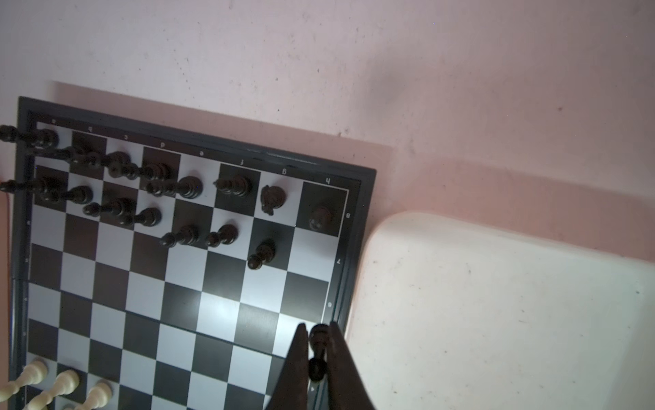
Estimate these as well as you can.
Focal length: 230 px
In the OpenGL convention, where the camera looks down the negative z axis, which object has a z value nearer to zero, the corner rook or the pawn? the pawn
Stretching a string straight from the camera to each, which of the pawn or the corner rook needs less string? the pawn
